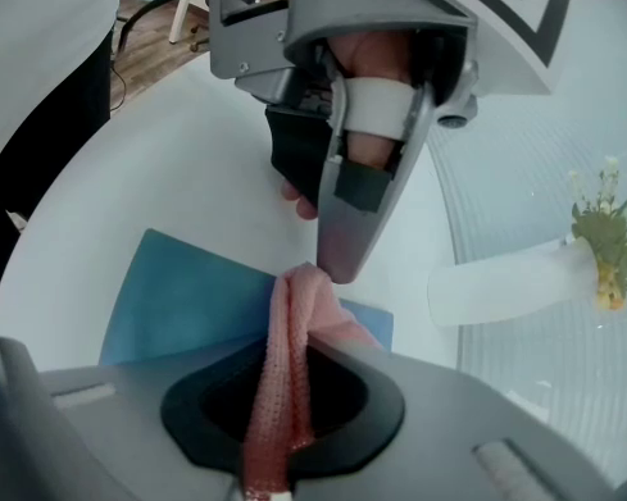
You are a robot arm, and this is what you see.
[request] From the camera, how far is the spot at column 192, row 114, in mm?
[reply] I'd estimate 110 mm.
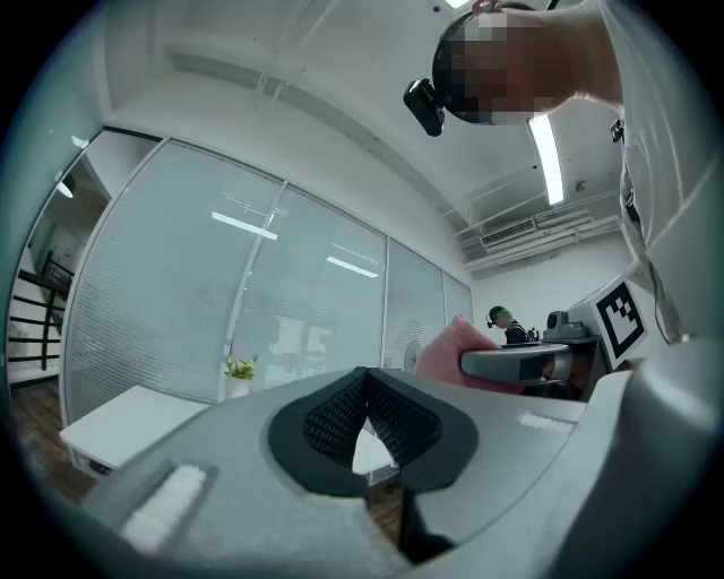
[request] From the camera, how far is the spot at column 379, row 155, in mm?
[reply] I'd estimate 2026 mm.
